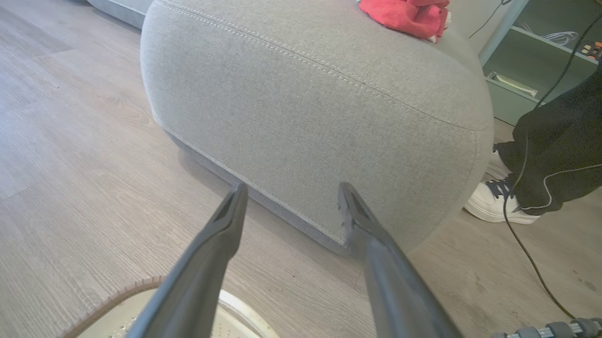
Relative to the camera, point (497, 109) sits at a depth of 50 inches.
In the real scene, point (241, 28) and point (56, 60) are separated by 35 inches, point to point.
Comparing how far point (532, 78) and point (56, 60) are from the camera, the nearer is point (56, 60).
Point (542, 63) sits 46 inches from the camera.
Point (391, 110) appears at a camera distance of 9 inches.
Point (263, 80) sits 11 inches from the camera.
